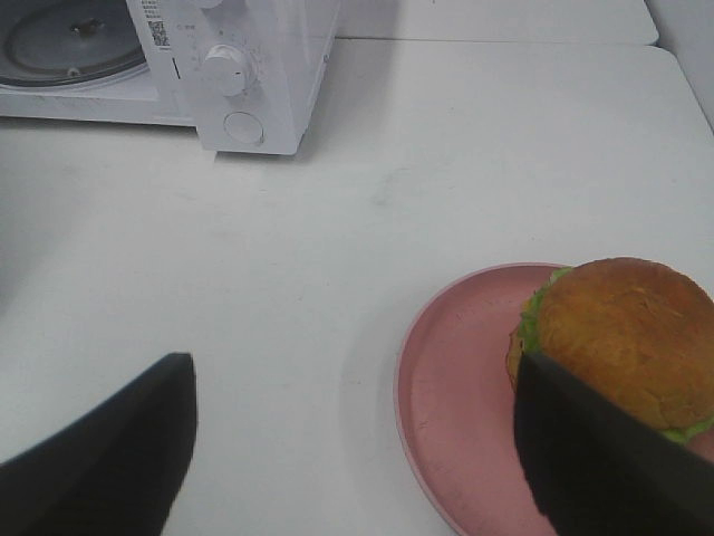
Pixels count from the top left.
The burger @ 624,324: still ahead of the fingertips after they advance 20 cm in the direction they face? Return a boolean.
False
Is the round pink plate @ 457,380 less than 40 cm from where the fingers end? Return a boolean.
True
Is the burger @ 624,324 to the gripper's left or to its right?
right
